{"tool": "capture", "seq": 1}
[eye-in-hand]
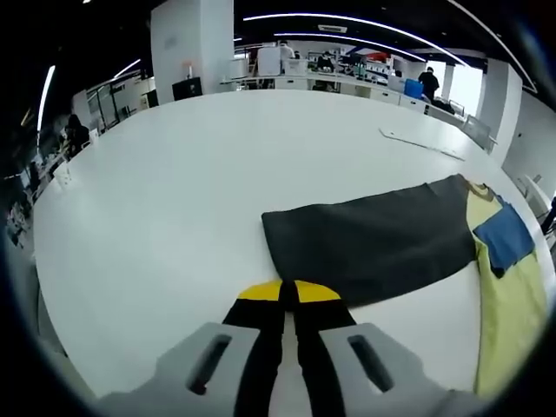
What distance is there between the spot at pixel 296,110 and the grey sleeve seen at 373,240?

It comes to 48.2 cm.

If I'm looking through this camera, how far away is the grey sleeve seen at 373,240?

About 15.6 cm.

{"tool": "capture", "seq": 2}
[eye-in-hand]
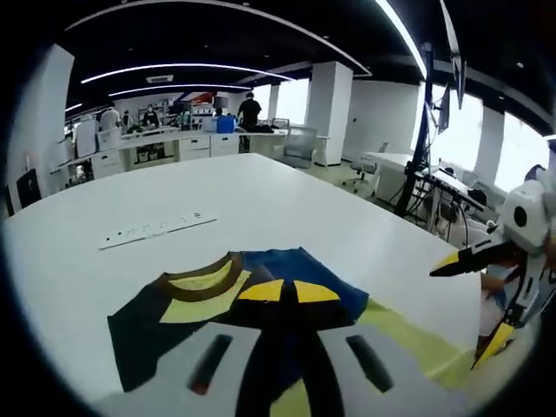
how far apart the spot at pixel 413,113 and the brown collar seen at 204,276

It comes to 455.1 cm.

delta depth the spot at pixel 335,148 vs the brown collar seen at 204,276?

Estimated 383.3 cm.

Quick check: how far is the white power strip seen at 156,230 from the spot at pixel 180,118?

537.4 cm

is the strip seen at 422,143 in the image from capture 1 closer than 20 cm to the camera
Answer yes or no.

No.

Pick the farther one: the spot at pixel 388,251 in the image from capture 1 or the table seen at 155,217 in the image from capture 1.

It's the table seen at 155,217 in the image from capture 1.

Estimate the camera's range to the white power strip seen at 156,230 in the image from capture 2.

Estimated at 31.4 cm.

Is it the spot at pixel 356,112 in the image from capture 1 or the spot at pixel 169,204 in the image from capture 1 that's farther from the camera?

Looks like the spot at pixel 356,112 in the image from capture 1.

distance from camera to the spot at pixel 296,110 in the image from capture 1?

51.1 cm, roughly.

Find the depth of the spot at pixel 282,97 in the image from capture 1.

Estimated at 66.4 cm.

